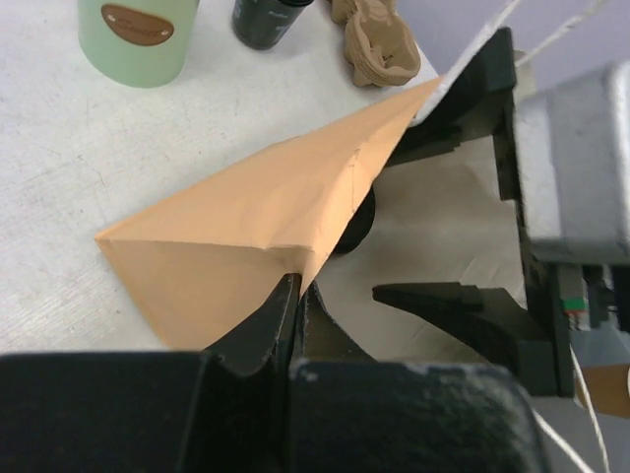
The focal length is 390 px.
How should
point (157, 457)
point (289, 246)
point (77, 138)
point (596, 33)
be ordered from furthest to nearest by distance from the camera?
point (596, 33)
point (77, 138)
point (289, 246)
point (157, 457)

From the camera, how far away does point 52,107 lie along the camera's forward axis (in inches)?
14.38

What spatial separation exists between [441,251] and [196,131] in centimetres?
29.3

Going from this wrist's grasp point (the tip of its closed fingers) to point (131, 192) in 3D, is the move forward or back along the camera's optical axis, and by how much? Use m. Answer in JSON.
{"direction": "forward", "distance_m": 0.231}

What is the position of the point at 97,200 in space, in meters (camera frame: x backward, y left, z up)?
(-0.364, 0.204, 0.038)

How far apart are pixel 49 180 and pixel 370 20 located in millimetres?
445

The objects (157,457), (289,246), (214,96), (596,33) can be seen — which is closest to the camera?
(157,457)

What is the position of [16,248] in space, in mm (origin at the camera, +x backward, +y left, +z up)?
(-324, 251, -7)

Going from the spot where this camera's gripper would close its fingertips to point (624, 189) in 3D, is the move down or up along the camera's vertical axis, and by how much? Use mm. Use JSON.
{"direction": "up", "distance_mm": 28}

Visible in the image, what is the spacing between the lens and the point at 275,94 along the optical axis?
0.494 metres

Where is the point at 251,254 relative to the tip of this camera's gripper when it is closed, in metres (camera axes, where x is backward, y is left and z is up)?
(-0.002, 0.019, 0.012)

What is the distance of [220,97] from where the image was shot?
1.496ft

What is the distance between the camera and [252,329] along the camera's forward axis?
9.2 centimetres

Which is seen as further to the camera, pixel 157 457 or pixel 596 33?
pixel 596 33

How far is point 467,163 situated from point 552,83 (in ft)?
1.556

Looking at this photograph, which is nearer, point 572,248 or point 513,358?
point 572,248

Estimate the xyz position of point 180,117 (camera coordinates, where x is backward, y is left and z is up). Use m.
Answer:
(-0.424, 0.146, 0.136)

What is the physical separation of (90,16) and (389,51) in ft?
1.291

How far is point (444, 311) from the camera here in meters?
0.198

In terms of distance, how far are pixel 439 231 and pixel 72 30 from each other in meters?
0.414

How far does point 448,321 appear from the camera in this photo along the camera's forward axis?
0.197m

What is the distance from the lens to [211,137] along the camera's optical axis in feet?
1.431

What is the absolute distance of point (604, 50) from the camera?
1.788ft

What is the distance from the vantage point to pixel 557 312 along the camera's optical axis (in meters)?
0.136

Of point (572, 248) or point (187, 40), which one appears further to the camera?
point (187, 40)

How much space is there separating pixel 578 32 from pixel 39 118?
0.694 metres

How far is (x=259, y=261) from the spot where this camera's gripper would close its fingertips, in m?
0.018
